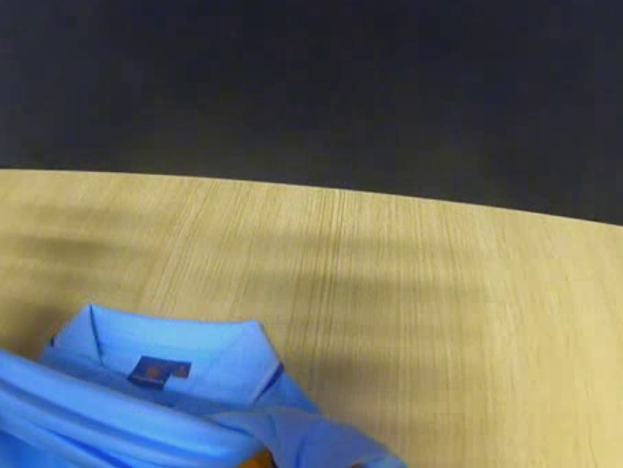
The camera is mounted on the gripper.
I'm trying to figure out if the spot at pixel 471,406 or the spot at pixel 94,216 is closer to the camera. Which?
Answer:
the spot at pixel 471,406
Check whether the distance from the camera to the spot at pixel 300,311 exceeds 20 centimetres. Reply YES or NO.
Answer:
YES
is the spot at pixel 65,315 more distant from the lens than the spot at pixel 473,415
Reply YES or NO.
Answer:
YES
